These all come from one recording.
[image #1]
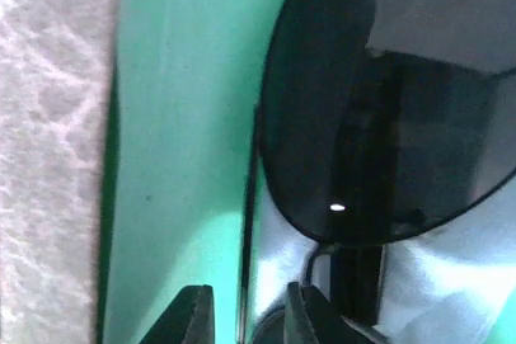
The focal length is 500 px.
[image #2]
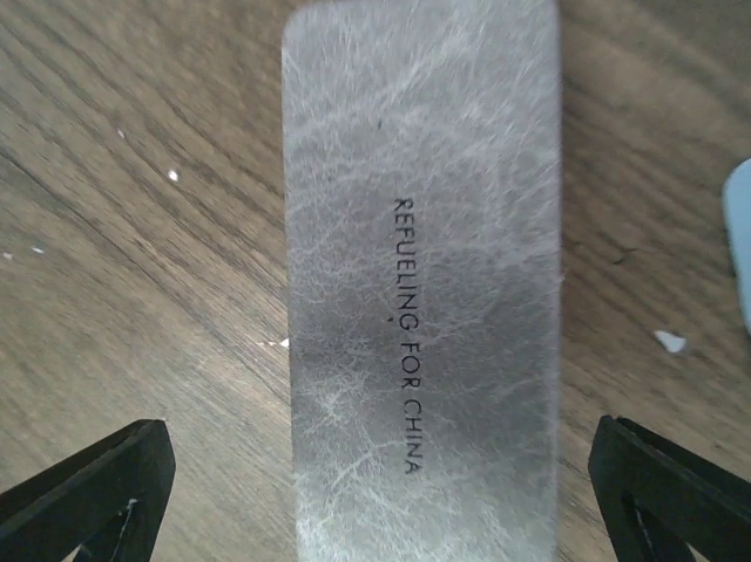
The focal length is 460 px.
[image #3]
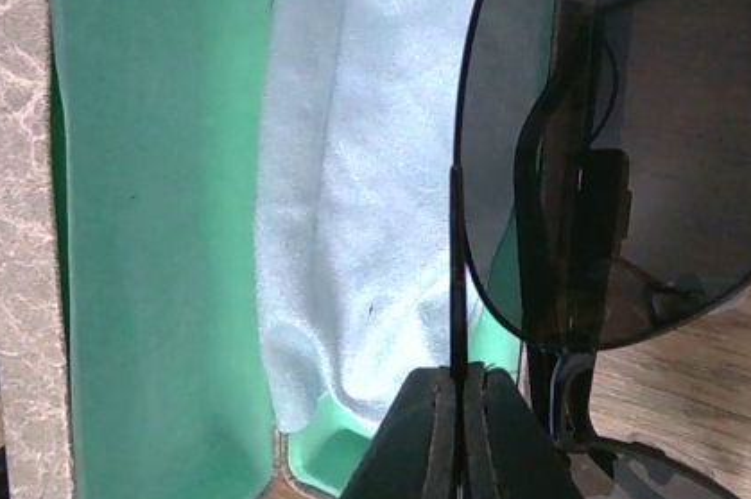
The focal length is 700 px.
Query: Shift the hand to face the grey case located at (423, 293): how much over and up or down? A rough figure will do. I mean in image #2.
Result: I'd say 1cm to the right and 2cm up.
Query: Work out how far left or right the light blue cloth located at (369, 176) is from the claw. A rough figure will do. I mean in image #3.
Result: Approximately 2cm to the left.
